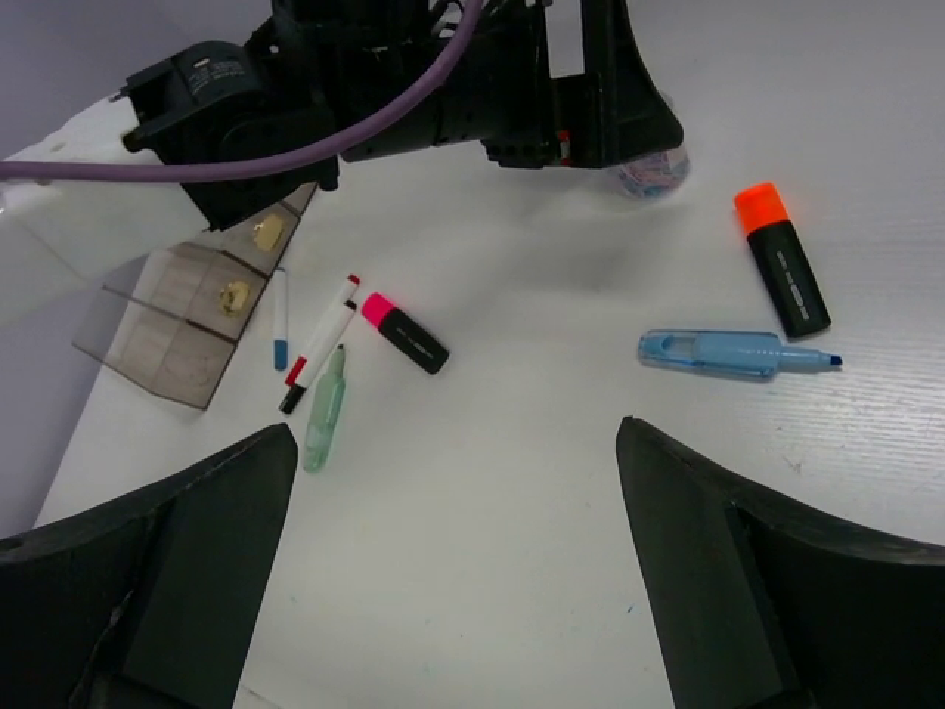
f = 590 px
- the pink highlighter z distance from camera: 493 mm
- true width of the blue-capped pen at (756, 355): 26 mm
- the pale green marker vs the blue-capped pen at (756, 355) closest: the blue-capped pen
